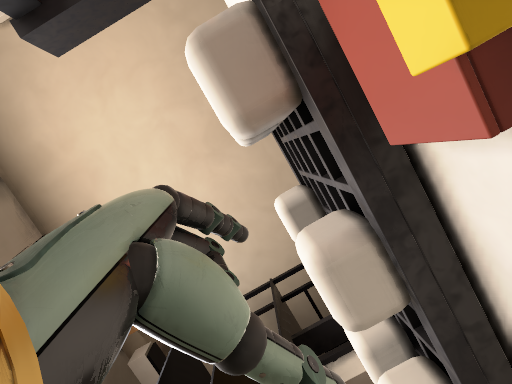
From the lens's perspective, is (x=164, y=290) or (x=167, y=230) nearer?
(x=164, y=290)

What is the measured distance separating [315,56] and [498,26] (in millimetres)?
255

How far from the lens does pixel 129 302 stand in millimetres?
64

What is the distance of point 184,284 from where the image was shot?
0.240 ft

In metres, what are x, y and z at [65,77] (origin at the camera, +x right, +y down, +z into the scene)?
(-1.692, -1.017, 2.507)

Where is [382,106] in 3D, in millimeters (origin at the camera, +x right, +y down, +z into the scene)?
(125, -85, 279)

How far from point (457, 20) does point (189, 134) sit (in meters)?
2.624

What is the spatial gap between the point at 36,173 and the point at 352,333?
9.867ft

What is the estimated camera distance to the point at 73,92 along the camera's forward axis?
252.6cm

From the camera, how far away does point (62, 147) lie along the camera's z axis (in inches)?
101.77

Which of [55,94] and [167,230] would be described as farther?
[55,94]

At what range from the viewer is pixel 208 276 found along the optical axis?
0.078 metres

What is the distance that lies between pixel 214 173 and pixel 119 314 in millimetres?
2626

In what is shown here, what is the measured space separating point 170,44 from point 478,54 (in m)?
2.772

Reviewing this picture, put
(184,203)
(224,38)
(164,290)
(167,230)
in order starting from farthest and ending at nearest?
1. (224,38)
2. (184,203)
3. (167,230)
4. (164,290)

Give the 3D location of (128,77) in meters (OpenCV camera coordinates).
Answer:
(-1.139, -1.023, 2.522)

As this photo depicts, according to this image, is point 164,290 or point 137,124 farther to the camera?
point 137,124

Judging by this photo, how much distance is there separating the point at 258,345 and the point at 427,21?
14.8cm

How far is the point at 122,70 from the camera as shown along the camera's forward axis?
8.244 ft

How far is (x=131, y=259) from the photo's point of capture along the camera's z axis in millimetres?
72

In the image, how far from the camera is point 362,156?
0.364m

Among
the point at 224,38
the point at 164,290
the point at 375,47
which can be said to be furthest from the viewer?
the point at 224,38

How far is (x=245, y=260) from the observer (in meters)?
2.772
